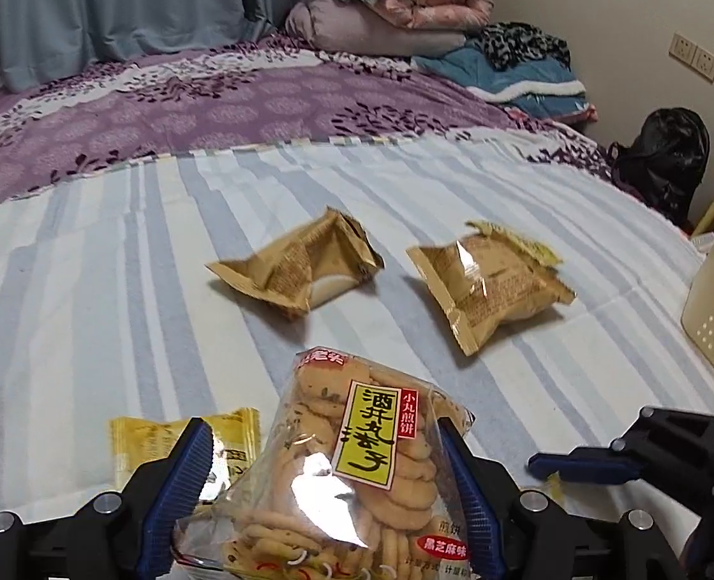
Guess how far pixel <434, 110> is from the lens. [inches] Round it. Digits only.
Answer: 34
Tell me which of pixel <221, 293> and pixel <508, 52> sits nearer to the lens.
Answer: pixel <221, 293>
Which of pixel <150, 295> and pixel <487, 529> is at the greater distance from the camera?
Answer: pixel <150, 295>
Is pixel <194, 143> nearer to the camera than pixel <431, 239>, or the other way round?
Answer: pixel <431, 239>
